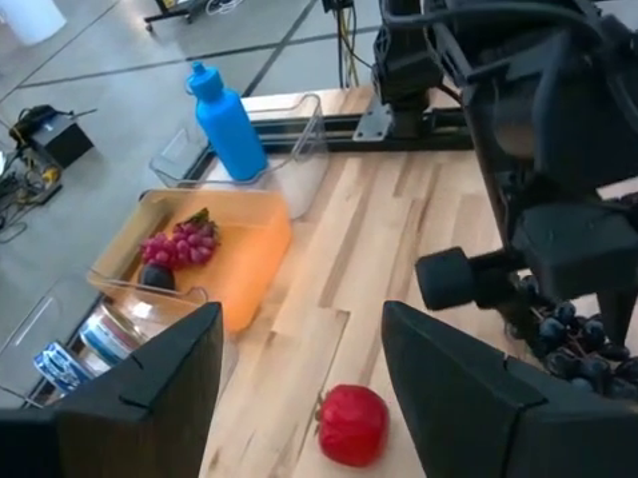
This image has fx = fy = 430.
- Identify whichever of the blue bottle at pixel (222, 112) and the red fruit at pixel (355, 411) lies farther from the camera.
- The blue bottle.
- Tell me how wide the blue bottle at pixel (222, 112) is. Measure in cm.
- 6.9 cm.
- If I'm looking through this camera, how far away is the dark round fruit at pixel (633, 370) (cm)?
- 33.3 cm.
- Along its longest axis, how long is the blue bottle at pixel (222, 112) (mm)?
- 197 mm.
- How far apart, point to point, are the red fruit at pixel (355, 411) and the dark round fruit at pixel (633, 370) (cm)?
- 21.7 cm.
